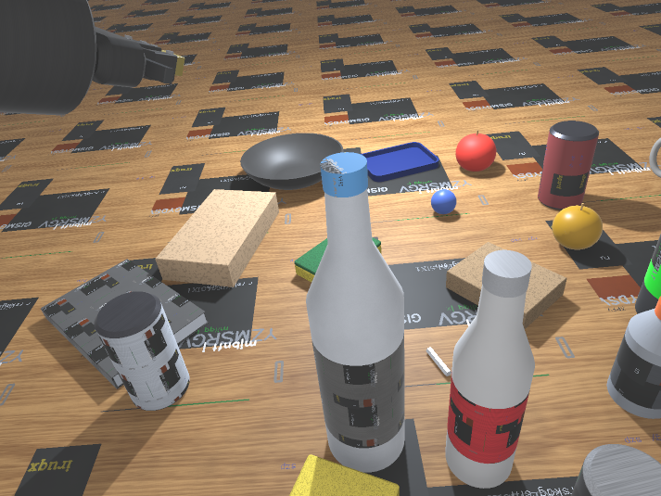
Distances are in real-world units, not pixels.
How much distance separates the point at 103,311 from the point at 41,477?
0.174 m

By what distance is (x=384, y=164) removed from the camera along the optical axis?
95.4 centimetres

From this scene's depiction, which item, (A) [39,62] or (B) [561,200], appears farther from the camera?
(B) [561,200]

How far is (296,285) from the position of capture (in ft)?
2.279

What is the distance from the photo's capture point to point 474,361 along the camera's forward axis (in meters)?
0.368

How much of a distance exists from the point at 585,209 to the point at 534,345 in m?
0.226

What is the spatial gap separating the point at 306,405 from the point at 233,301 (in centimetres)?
20.4

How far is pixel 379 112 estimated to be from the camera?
117.3cm

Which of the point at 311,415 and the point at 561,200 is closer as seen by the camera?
the point at 311,415

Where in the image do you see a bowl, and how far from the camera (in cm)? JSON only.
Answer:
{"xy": [289, 159], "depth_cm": 99.2}

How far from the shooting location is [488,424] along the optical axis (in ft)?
1.281

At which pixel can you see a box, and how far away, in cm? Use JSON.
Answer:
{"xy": [219, 238], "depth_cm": 73.3}

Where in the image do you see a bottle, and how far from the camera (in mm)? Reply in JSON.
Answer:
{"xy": [357, 326], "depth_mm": 356}

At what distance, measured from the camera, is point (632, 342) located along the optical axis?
1.513 ft

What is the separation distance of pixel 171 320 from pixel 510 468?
1.375 feet

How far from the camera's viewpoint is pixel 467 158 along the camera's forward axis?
2.865ft

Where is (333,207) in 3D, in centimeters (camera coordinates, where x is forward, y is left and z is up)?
(32.6, -0.2, 2.7)

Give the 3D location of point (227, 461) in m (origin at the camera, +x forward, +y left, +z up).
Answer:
(0.488, 0.101, -0.209)

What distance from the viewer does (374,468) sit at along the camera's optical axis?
1.520ft
